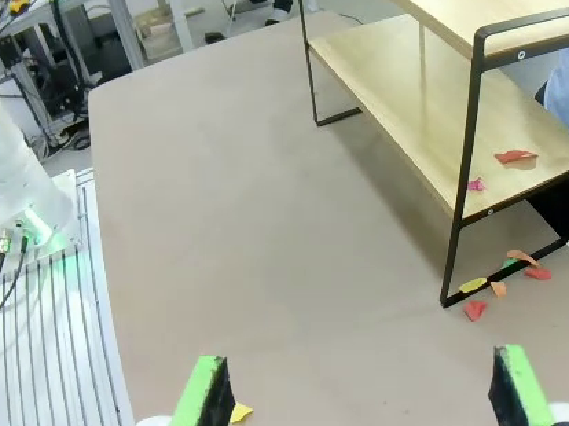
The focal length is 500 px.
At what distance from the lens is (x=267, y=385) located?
547mm

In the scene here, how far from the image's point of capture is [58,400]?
2.361 feet

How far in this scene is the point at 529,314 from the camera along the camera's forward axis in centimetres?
54.2

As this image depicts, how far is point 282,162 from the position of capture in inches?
30.99

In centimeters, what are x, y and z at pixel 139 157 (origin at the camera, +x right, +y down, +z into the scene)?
(-25.9, -9.8, 86.0)

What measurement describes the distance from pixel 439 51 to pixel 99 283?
69.8 cm

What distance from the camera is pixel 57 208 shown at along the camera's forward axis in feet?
3.120

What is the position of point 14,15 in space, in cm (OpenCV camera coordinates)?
(-125.3, -88.8, 192.4)

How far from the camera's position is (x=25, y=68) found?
2.128m

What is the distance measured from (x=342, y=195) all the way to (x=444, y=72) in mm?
229

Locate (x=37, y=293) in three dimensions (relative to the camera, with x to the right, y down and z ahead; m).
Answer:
(-0.478, 0.153, 0.873)

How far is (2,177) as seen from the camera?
32.85 inches

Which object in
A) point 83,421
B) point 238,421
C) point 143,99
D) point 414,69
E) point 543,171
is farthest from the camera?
point 143,99

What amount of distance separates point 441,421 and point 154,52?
109.33 inches

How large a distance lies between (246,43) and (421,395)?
2.747ft

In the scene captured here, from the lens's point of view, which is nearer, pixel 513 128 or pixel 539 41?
pixel 539 41

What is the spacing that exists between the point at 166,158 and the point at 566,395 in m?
0.705

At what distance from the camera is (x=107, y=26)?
2771 mm

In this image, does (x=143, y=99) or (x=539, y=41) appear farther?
(x=143, y=99)

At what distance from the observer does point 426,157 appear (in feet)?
1.701

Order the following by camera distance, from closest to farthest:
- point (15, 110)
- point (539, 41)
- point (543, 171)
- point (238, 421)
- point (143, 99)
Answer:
point (539, 41), point (543, 171), point (238, 421), point (143, 99), point (15, 110)

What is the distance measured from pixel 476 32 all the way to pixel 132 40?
2.271m

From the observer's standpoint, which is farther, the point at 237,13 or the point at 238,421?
the point at 237,13
